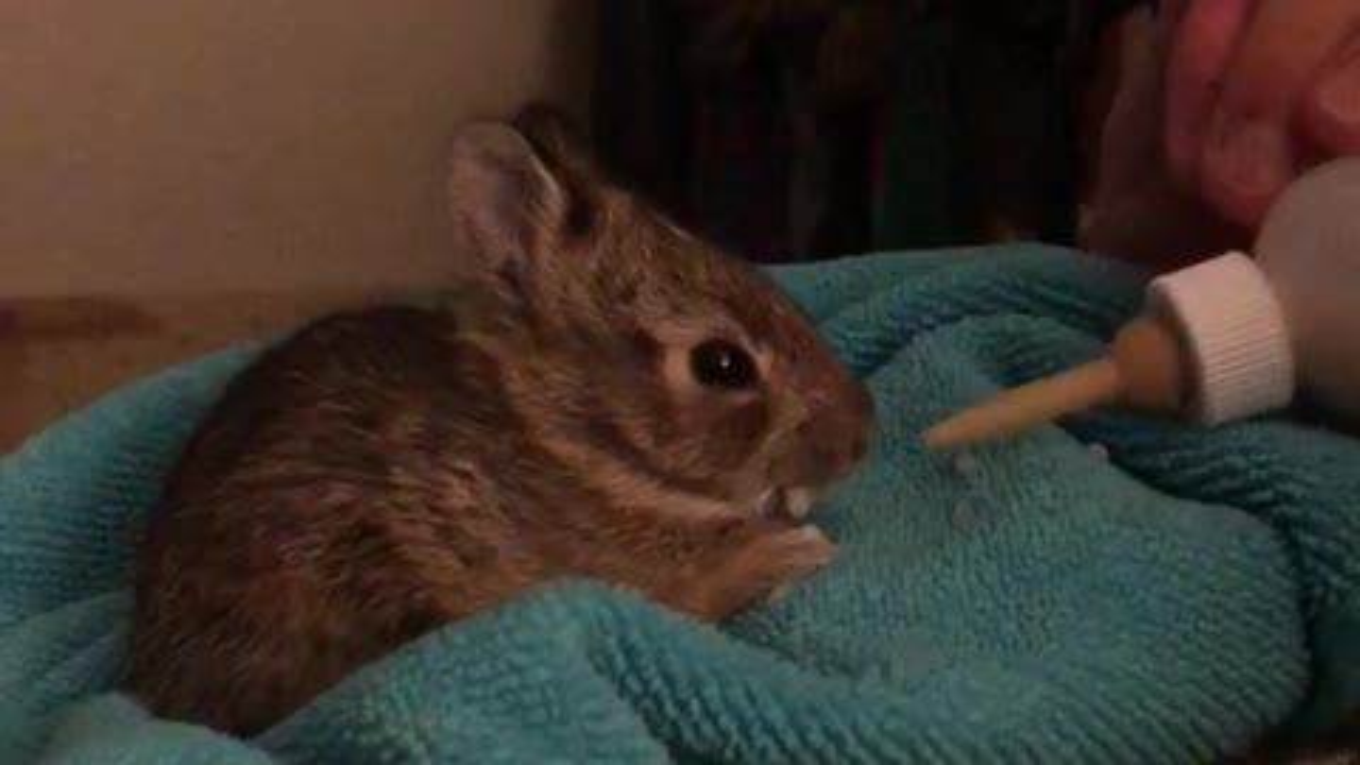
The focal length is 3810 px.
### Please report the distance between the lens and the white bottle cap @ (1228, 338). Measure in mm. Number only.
587

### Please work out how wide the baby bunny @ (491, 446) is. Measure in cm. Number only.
6.9

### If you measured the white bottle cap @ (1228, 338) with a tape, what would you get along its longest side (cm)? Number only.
2.5

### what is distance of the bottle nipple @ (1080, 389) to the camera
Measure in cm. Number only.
59.8

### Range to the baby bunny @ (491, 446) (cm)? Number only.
60.0

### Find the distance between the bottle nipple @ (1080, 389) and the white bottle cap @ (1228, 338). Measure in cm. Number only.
2.6

